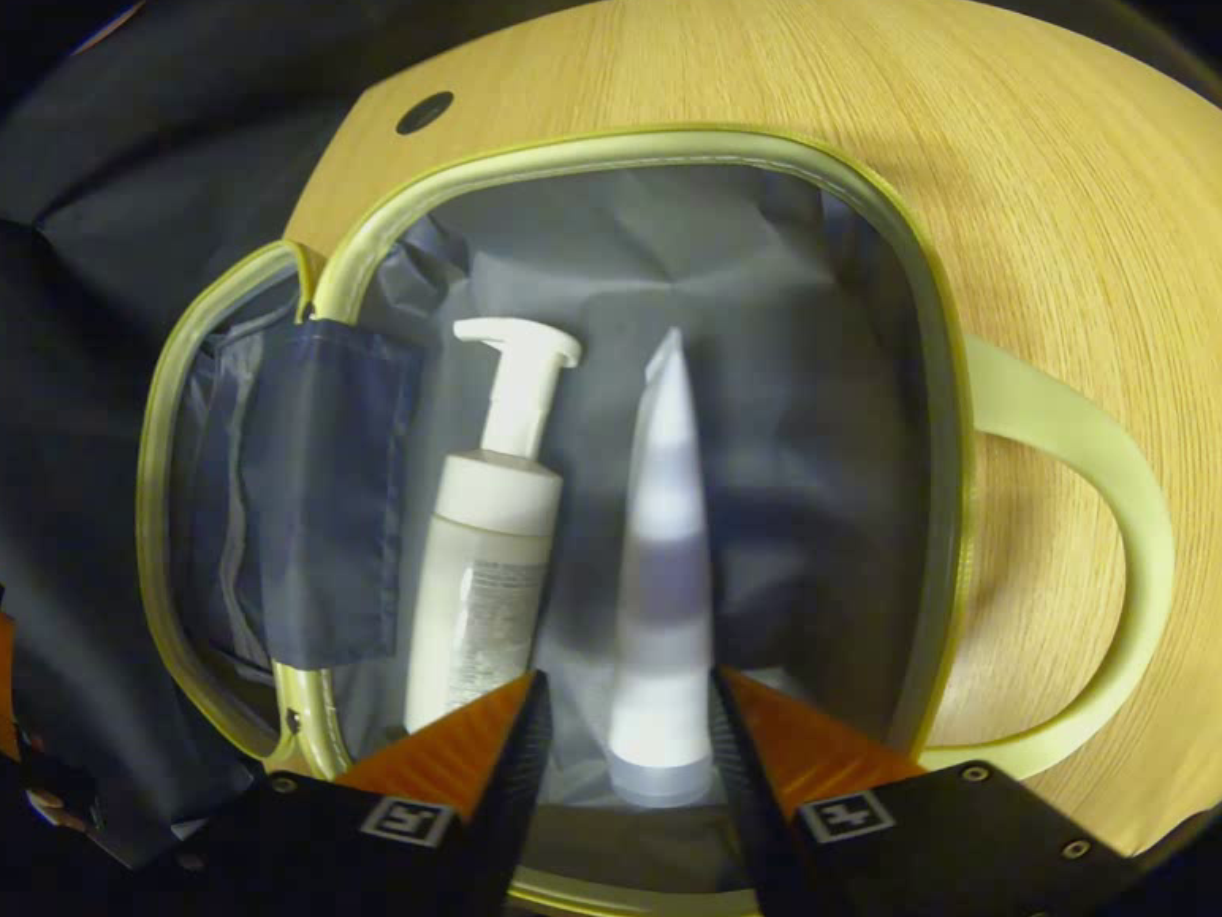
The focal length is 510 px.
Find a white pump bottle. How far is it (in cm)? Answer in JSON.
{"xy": [497, 490], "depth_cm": 16.5}
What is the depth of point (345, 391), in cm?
17.9
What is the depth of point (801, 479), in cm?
16.4
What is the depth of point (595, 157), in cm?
13.8
